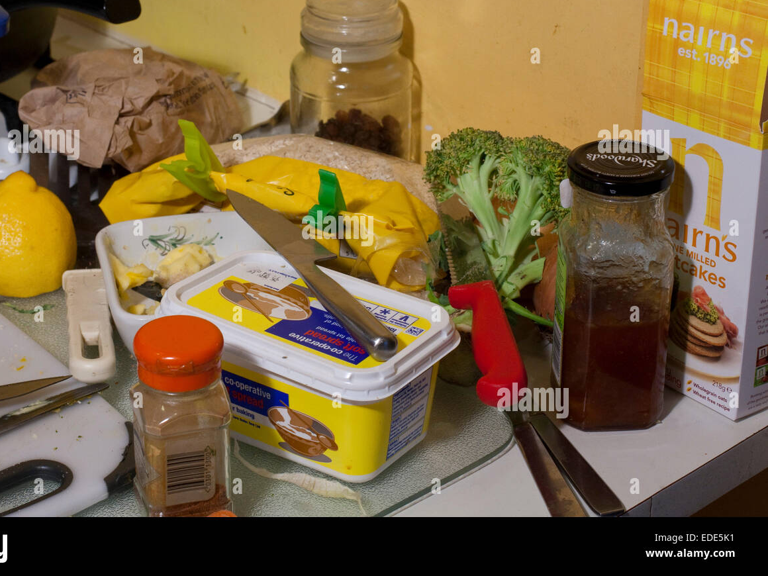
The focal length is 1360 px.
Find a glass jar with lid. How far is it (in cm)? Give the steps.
Pixel: (615, 285)
Edges: (610, 427), (620, 140)
Apparent size = √((620 − 610)² + (427 − 140)²) = 287 px
True size ≈ 15.4 cm
Depth = focal length × true size / apparent size = 1360 × 15.4 / 287 = 73.0 cm
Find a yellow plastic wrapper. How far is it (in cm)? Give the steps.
Pixel: (291, 192)
Edges: (118, 180), (438, 229)
Apparent size = √((438 − 118)² + (229 − 180)²) = 324 px
True size ≈ 21.0 cm
Depth = focal length × true size / apparent size = 1360 × 21.0 / 324 = 88.1 cm
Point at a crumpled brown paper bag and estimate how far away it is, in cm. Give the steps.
Pixel: (128, 104)
Edges: (20, 100), (239, 109)
Apparent size = √((239 − 20)² + (109 − 100)²) = 219 px
True size ≈ 16.3 cm
Depth = focal length × true size / apparent size = 1360 × 16.3 / 219 = 101.2 cm
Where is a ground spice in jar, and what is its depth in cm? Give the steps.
Pixel: (180, 418)
Edges: (177, 315), (183, 515)
Apparent size = √((183 − 177)² + (515 − 315)²) = 200 px
True size ≈ 9.9 cm
Depth = focal length × true size / apparent size = 1360 × 9.9 / 200 = 67.3 cm
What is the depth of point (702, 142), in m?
0.729
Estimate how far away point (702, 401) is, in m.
0.781
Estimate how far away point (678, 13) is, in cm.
71.4
